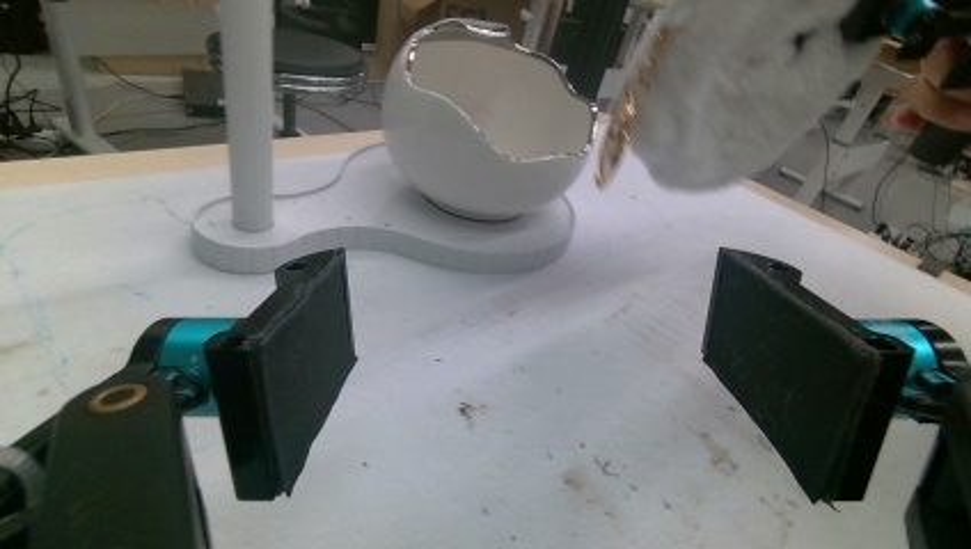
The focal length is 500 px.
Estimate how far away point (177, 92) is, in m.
2.062
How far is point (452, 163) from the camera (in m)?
0.278
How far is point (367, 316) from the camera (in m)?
0.246
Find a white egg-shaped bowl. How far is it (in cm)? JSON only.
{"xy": [466, 83], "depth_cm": 35.0}
